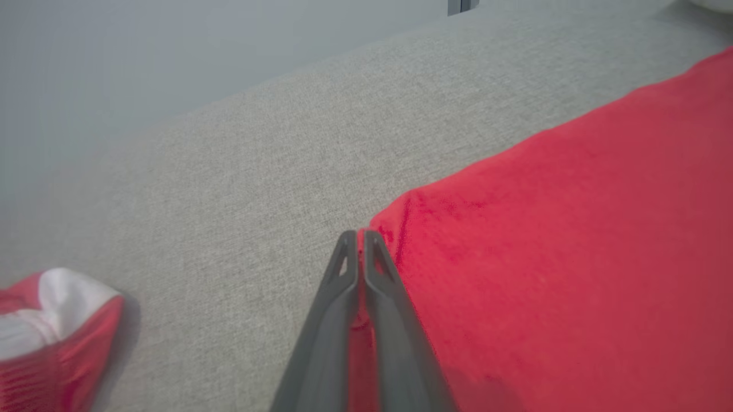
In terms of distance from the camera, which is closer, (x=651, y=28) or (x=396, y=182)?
(x=396, y=182)

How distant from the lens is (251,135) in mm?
186

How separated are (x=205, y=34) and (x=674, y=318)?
57.3 centimetres

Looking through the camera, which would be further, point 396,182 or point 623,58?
point 623,58

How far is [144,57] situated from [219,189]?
1.400 feet

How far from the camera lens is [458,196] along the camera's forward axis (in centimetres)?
11.7

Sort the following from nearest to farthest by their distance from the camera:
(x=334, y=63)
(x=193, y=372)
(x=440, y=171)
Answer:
(x=193, y=372) → (x=440, y=171) → (x=334, y=63)

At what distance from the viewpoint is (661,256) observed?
0.091 metres

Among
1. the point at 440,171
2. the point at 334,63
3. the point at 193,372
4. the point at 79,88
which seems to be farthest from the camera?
the point at 79,88

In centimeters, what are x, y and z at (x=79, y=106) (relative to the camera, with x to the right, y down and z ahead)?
(-46.0, -18.1, 42.4)

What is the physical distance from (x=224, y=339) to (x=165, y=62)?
19.89 inches

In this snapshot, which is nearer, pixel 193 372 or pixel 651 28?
pixel 193 372

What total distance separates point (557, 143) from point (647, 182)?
0.118ft

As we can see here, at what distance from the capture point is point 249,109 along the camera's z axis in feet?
0.693

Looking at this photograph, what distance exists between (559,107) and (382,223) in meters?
0.113

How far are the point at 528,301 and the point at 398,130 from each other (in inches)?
4.15

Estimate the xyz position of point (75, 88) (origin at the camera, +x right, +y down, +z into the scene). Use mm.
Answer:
(-450, -202, 405)

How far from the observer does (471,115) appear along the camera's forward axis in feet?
0.499

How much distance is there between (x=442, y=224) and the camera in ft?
0.371

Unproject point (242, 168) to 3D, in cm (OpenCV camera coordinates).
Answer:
(-7.4, -3.0, 16.5)

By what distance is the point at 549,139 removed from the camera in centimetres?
12.3

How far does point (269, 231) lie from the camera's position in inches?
5.19

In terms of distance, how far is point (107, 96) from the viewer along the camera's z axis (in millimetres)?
430
